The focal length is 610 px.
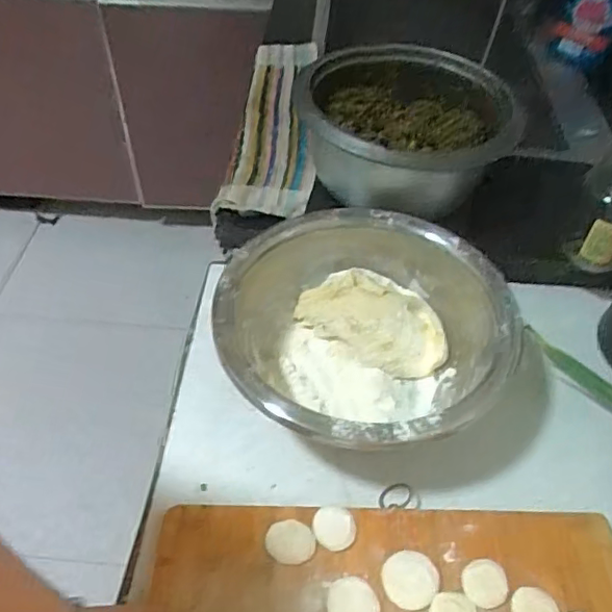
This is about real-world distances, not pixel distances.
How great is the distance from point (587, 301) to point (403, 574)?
1.298 feet

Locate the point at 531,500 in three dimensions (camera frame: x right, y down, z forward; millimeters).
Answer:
(204, 176, 552)

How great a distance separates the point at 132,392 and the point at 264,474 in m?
1.081

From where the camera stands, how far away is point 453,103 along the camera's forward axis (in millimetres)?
722

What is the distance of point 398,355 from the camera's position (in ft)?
2.014

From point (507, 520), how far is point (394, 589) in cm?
11.3

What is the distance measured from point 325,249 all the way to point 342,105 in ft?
0.636

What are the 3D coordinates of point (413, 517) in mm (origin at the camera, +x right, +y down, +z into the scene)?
(89, 175, 504)

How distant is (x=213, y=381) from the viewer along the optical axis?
2.037ft

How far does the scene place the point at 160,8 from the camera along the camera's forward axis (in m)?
1.321

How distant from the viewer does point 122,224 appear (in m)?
1.844

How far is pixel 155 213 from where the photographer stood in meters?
1.790

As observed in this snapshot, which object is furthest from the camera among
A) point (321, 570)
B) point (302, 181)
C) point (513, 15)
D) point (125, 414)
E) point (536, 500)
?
point (125, 414)

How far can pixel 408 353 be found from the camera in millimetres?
612

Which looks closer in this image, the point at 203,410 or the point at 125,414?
the point at 203,410

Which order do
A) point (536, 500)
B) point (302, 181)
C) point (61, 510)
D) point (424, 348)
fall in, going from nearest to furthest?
1. point (536, 500)
2. point (424, 348)
3. point (302, 181)
4. point (61, 510)

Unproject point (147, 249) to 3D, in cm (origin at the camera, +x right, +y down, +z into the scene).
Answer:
(-44.2, -15.8, 169.4)

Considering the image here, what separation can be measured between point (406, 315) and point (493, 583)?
259mm

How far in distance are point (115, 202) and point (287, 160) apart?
3.853 feet

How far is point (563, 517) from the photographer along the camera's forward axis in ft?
1.648

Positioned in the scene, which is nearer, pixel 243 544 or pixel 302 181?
pixel 243 544

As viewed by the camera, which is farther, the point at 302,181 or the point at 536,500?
the point at 302,181

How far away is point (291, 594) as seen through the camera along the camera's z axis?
0.463 metres
